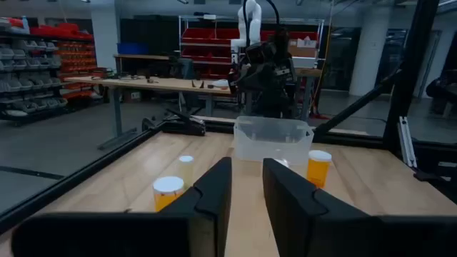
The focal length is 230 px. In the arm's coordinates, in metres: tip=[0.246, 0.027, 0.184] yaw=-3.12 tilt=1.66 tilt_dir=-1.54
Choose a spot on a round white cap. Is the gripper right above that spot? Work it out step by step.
Round white cap: at (186, 158)
Going straight down, the gripper lands: below the picture
Gap right in the picture ~ -0.085 m
Gap up in the picture ~ 0.309 m
Picture right, in the arm's axes = (cos(yaw), sin(yaw)) = (cos(-3.12), sin(-3.12)) = (-1.000, -0.022)
Picture up, in the arm's axes = (-sin(yaw), cos(yaw)) = (0.022, -1.000)
Move = gap right * picture right + gap up * picture up = -0.085 * (-1.000, -0.022) + 0.309 * (0.022, -1.000) = (0.092, -0.307) m
Target = tip + move = (0.246, 0.027) + (0.092, -0.307) = (0.338, -0.280) m
Distance to move = sqrt(0.092**2 + (-0.307)**2) = 0.320 m
Lined up (within 0.02 m)? 0.320 >= 0.02, so no
